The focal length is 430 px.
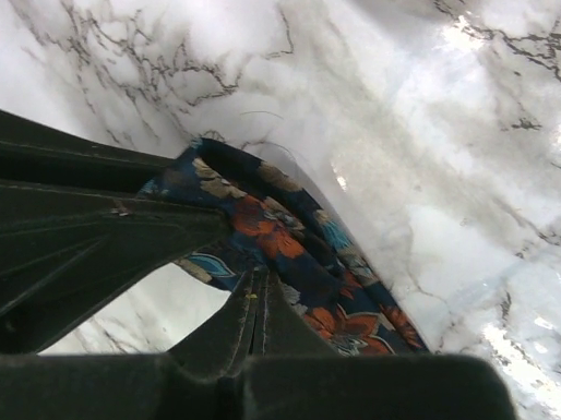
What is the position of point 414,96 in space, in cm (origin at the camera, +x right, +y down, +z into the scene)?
(4.6, -3.9, 14.7)

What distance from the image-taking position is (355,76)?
15.3 cm

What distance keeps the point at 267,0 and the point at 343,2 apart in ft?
0.093

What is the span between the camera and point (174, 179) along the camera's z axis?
0.127 m

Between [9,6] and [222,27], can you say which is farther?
[9,6]

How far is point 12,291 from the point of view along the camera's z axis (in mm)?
116

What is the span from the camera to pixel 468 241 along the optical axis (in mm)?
152

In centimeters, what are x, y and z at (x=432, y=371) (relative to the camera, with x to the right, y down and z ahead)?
(1.2, 1.3, 3.3)

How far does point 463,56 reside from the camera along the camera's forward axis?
0.139 meters

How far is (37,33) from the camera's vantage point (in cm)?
20.4

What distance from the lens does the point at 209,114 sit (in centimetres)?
18.0

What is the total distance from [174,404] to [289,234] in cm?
10.9

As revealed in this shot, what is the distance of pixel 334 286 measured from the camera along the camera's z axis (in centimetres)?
15.7

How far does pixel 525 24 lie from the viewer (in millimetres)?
130

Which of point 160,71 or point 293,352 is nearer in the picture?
point 293,352

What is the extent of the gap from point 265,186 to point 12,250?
3.09 inches

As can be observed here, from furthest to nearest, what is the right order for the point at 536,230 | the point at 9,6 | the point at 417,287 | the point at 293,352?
the point at 9,6 > the point at 417,287 > the point at 536,230 > the point at 293,352

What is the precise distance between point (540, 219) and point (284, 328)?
3.99 inches

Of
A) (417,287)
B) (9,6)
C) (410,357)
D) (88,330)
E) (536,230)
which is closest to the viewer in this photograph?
(410,357)

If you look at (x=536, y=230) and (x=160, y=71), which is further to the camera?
(x=160, y=71)

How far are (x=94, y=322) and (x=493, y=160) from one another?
22.0cm

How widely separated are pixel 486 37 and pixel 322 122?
6.0 centimetres

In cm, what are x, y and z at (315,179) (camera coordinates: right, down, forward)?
(1.4, -1.2, 16.9)
